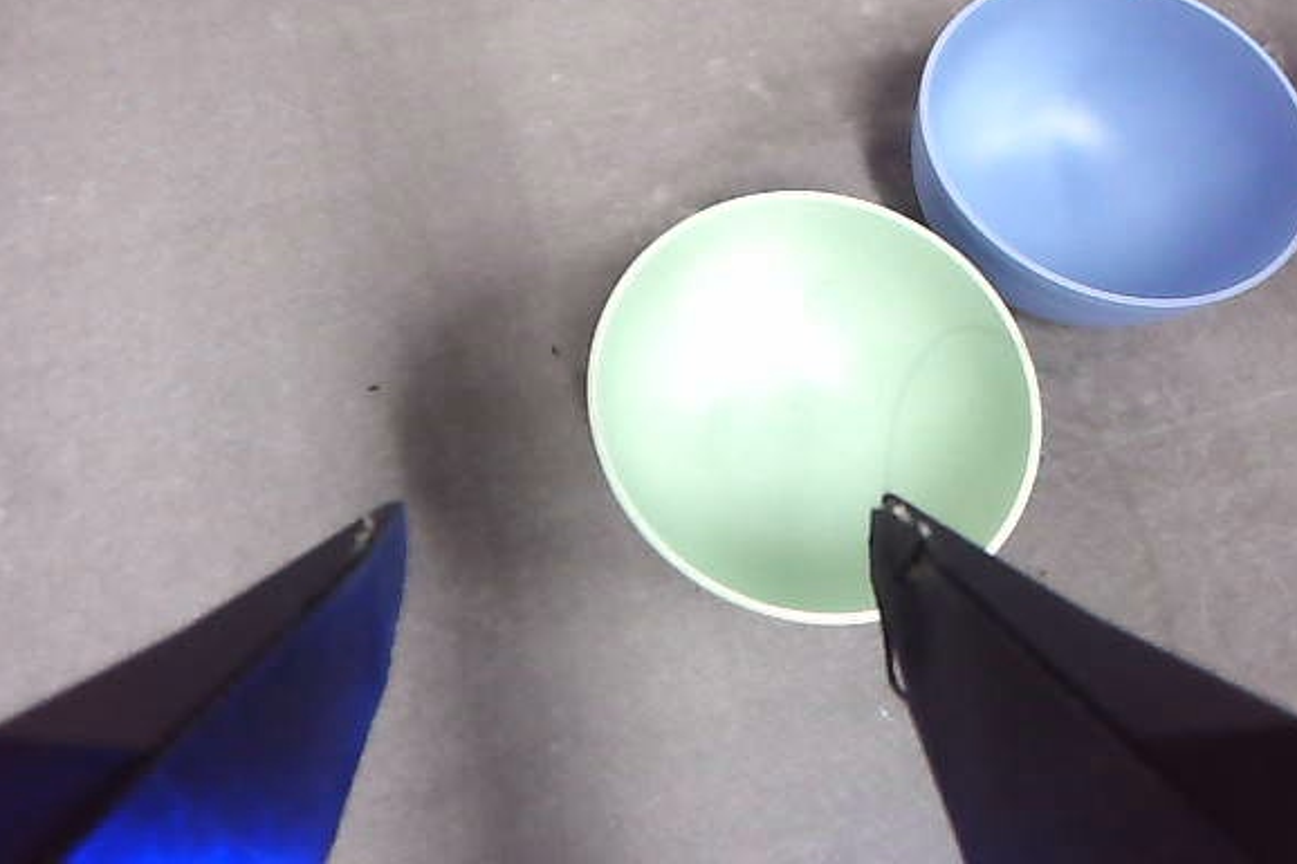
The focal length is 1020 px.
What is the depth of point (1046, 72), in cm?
45.4
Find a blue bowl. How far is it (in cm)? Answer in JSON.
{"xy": [1114, 146], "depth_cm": 45.4}
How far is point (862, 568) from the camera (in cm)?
34.7
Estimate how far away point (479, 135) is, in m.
0.468
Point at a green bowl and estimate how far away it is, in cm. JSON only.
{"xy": [799, 357], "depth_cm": 41.3}
